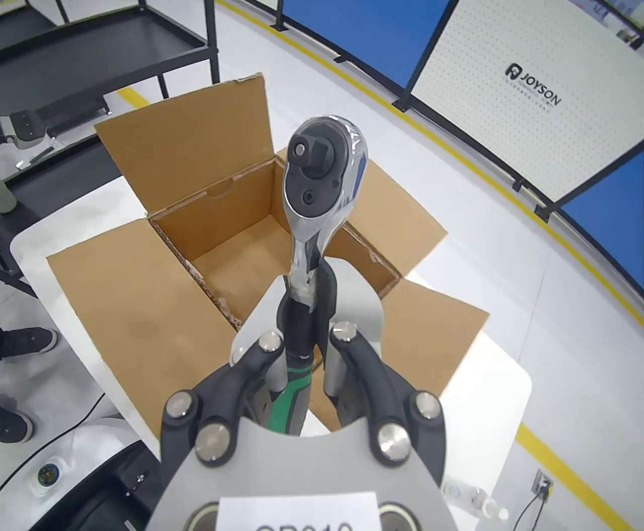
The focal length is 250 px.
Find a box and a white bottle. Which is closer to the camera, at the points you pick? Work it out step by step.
Box: pixel (162, 290), depth ~ 28.3 cm
White bottle: pixel (459, 495), depth ~ 35.5 cm
Compare the depths: 28.3 < 35.5
Closer to the camera: box
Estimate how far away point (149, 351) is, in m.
0.245
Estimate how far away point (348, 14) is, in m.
1.873
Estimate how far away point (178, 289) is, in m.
0.290
